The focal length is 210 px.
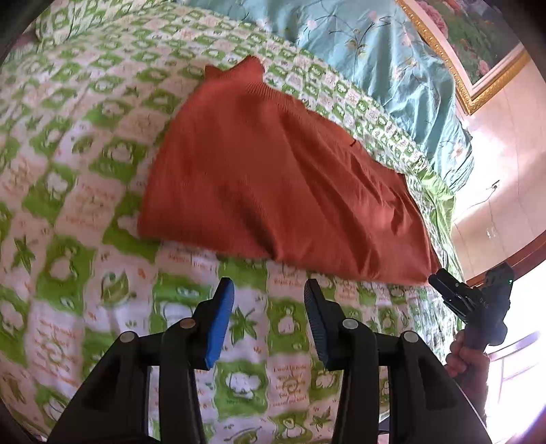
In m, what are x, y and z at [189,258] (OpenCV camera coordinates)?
(-0.051, 0.019, 0.131)

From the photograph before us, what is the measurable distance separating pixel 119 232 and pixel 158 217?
0.029 m

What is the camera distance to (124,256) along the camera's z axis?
0.346 ft

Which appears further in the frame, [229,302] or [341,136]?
[341,136]

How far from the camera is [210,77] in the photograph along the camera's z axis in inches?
7.95

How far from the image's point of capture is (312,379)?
0.136 m

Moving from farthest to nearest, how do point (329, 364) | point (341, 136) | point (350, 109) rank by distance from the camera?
point (350, 109) > point (341, 136) > point (329, 364)

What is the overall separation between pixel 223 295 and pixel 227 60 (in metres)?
0.372

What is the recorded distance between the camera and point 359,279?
0.218 m

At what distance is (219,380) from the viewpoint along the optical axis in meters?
0.103

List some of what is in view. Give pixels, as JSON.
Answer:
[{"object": "orange-red knit garment", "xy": [273, 184]}]

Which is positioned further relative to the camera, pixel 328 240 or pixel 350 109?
pixel 350 109

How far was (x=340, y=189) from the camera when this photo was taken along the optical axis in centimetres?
23.3

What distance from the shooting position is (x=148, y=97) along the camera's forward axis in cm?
16.5

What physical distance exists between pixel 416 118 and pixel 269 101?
579 millimetres

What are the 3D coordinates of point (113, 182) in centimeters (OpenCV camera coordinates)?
(-11.0, -3.4, 11.8)

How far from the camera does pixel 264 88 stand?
244 mm

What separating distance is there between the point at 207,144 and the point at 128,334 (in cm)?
13.8
